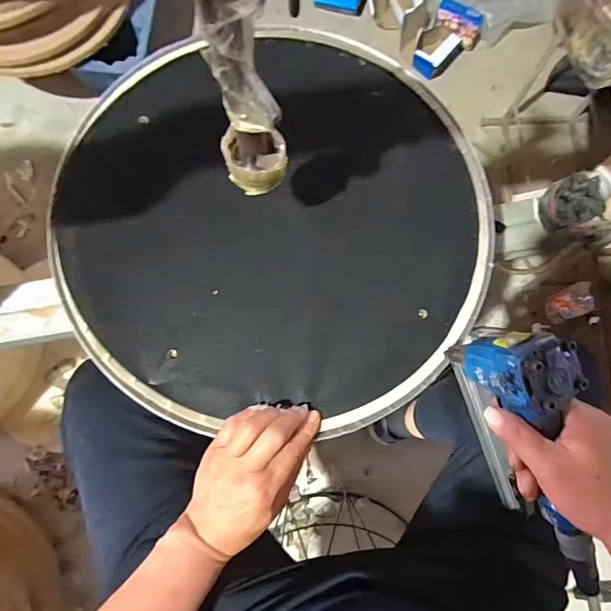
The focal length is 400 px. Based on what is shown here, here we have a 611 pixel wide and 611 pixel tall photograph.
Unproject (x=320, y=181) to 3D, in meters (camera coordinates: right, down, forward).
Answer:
(0.020, -0.138, 0.482)

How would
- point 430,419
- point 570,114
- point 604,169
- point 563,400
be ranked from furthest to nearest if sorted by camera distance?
point 570,114 → point 430,419 → point 604,169 → point 563,400

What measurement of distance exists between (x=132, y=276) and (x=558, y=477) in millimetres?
434

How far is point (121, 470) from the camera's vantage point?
17.40 inches

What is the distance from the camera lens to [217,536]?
36.2cm

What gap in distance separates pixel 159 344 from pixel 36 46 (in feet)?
3.10

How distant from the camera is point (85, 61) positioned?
1.06m

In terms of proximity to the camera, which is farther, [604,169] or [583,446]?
[604,169]

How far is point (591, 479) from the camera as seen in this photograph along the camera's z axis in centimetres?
25.9

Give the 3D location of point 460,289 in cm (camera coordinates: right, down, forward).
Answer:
(18.6, -1.6, 46.8)

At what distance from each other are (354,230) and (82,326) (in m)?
0.31

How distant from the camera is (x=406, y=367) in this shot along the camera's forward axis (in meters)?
0.42

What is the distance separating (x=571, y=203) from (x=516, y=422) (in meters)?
0.41

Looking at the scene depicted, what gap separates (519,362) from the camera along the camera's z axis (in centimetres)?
27.3

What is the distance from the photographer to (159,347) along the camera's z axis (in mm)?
434

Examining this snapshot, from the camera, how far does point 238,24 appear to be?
23.6 cm

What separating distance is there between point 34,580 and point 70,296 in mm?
836

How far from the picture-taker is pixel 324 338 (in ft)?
1.45

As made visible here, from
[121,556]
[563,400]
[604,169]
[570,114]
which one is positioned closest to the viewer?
[563,400]

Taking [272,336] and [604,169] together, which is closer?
[272,336]

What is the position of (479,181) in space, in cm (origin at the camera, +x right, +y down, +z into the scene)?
(20.8, -14.4, 47.7)

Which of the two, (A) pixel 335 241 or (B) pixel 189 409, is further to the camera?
(A) pixel 335 241

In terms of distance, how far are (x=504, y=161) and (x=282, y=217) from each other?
86.8cm
